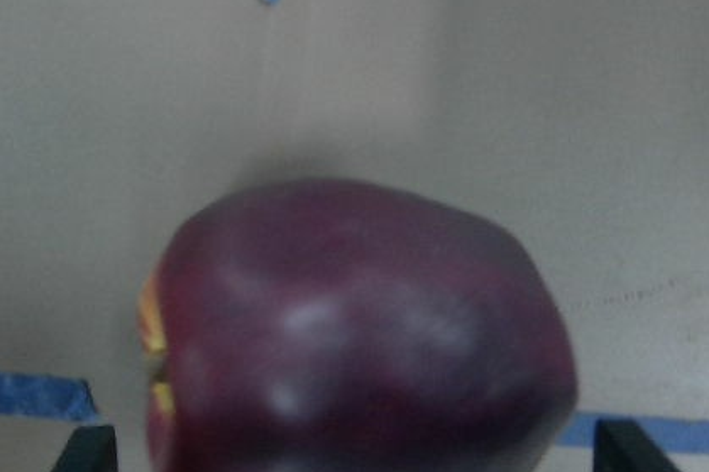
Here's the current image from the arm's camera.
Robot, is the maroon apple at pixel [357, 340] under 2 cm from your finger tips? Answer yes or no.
no

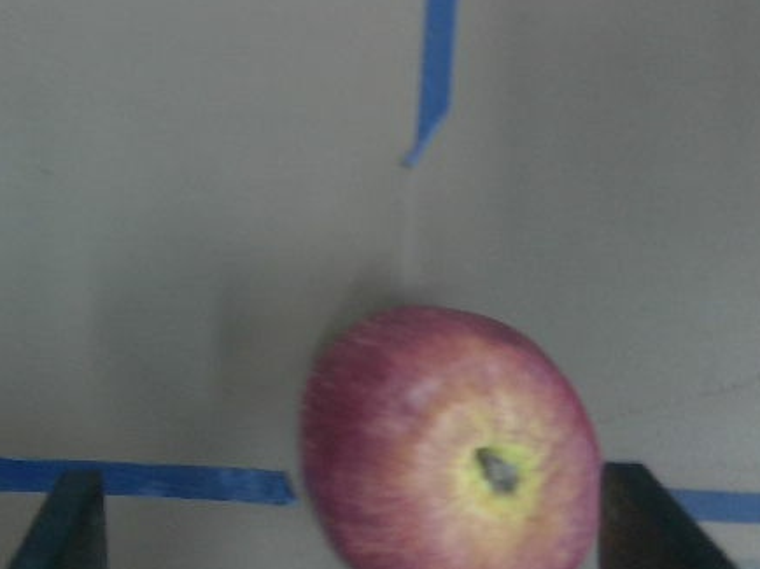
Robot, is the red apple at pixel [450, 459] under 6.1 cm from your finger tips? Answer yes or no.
yes

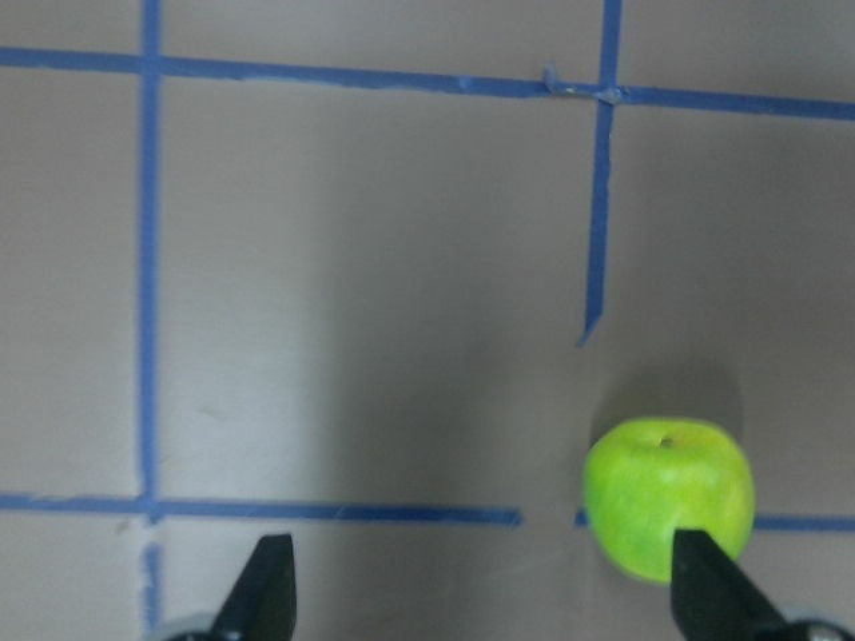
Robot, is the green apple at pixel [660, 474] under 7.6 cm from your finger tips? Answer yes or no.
no

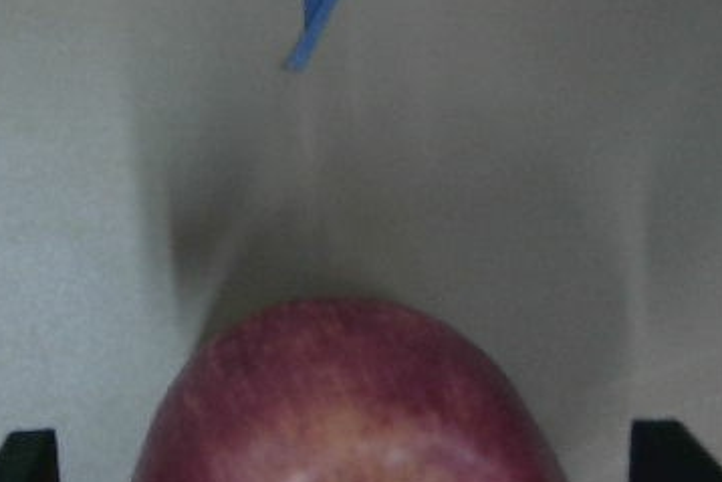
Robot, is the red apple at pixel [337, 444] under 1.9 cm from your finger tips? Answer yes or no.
no

